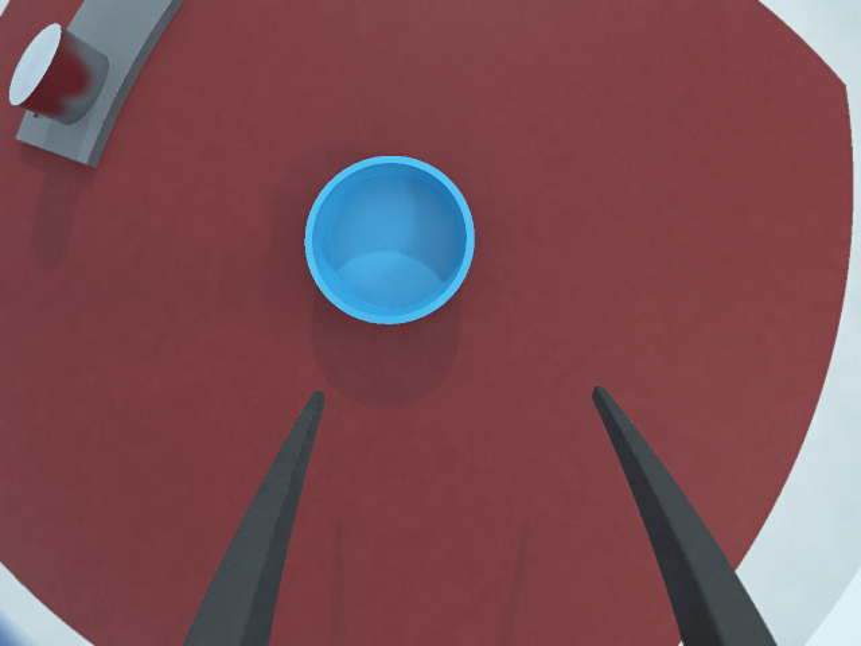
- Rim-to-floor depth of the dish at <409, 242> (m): 0.02
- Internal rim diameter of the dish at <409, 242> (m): 0.05
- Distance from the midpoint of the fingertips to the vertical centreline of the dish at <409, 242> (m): 0.06
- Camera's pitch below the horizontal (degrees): 84
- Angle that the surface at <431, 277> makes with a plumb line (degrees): 90
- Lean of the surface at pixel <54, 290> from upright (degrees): 90
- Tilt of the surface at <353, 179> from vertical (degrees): 6
